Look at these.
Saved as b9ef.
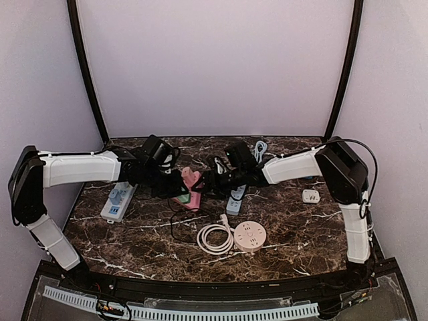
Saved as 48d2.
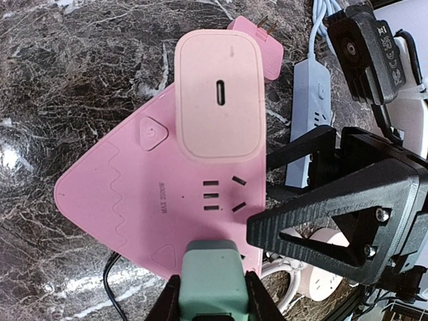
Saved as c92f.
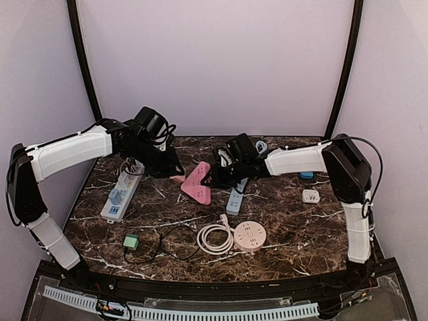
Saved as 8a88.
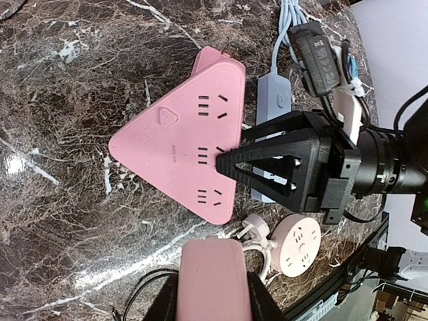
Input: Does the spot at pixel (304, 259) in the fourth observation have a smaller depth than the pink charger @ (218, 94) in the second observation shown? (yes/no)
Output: no
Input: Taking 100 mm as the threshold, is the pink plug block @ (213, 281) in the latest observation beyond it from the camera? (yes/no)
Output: no
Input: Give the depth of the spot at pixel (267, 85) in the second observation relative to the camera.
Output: 228 mm
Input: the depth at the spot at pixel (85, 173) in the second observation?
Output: 104 mm
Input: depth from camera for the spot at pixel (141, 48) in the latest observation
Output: 233 mm
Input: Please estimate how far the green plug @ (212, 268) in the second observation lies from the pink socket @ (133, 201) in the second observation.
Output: 51 mm
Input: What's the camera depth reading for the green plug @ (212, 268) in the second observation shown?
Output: 84 mm
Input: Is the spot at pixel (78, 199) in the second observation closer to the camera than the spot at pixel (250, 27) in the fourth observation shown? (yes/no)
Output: yes
